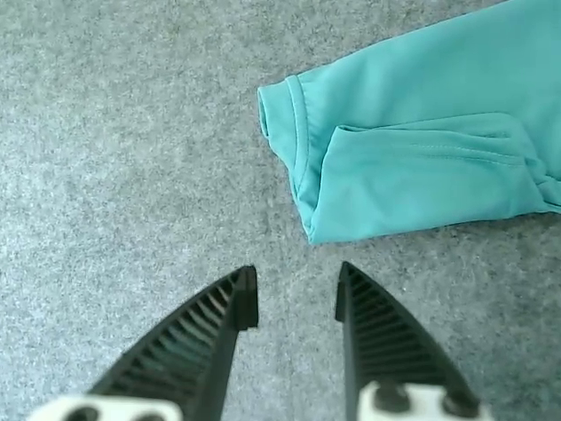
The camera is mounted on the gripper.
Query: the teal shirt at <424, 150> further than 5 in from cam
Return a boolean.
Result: true
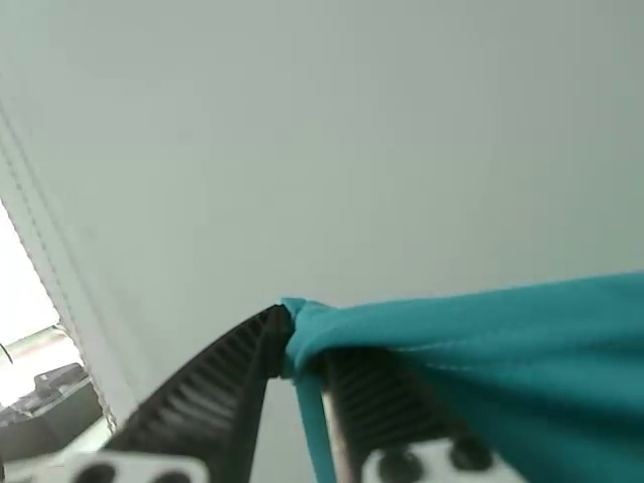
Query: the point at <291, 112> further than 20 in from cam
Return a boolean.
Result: false
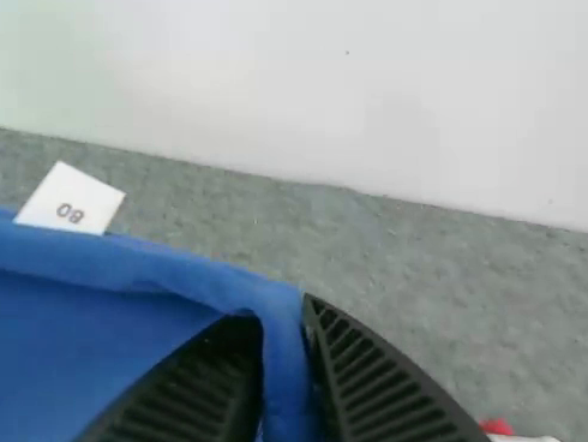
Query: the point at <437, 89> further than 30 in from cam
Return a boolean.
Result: false
